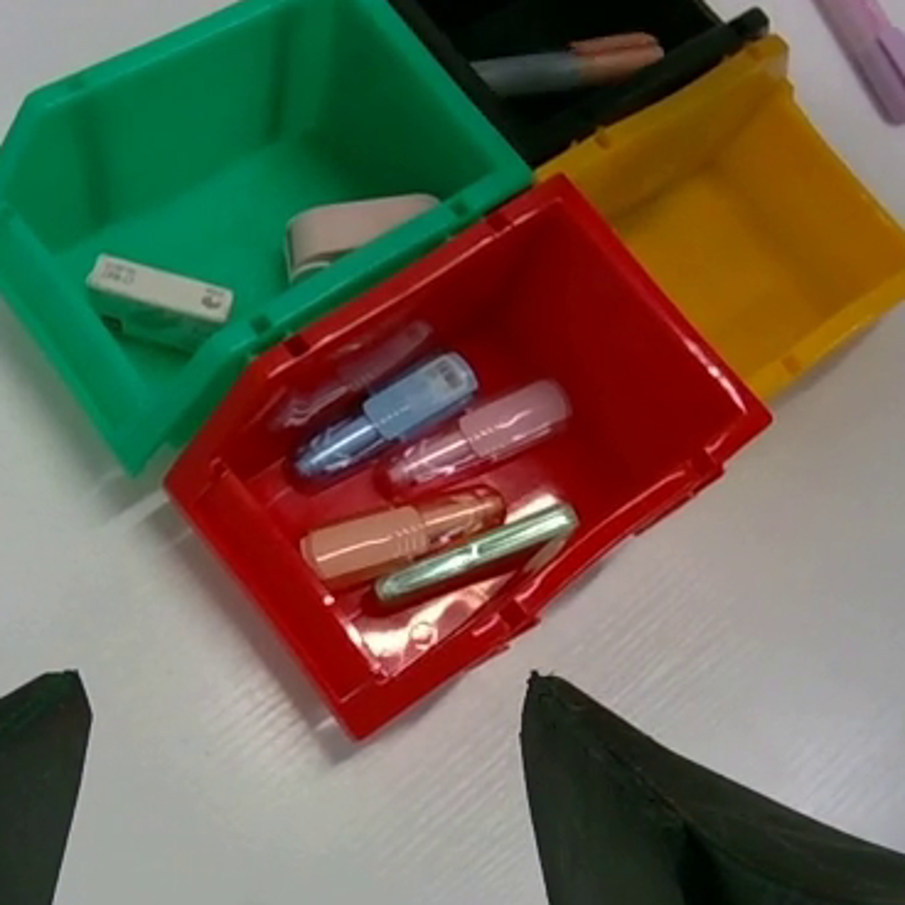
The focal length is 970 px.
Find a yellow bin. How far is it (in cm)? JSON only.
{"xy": [726, 190], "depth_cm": 46.5}
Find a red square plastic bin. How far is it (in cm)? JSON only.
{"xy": [534, 293], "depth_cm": 38.2}
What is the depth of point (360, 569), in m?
0.367
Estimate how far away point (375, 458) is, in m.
0.389
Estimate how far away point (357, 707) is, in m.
0.332
